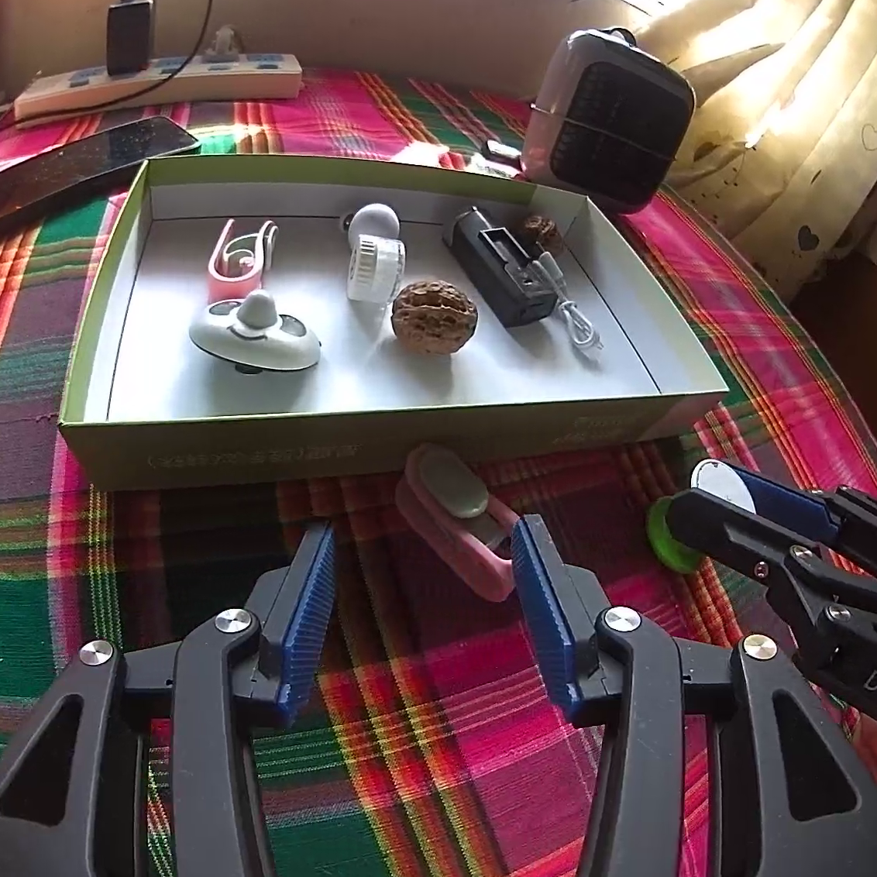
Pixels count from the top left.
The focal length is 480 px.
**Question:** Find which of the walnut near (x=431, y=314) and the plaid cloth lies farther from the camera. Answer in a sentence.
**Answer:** The walnut is the farther one.

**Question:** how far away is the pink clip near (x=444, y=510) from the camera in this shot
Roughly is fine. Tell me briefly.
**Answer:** Estimated at 13 centimeters.

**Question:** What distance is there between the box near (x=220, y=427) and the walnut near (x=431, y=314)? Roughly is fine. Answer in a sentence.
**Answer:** That's roughly 9 centimeters.

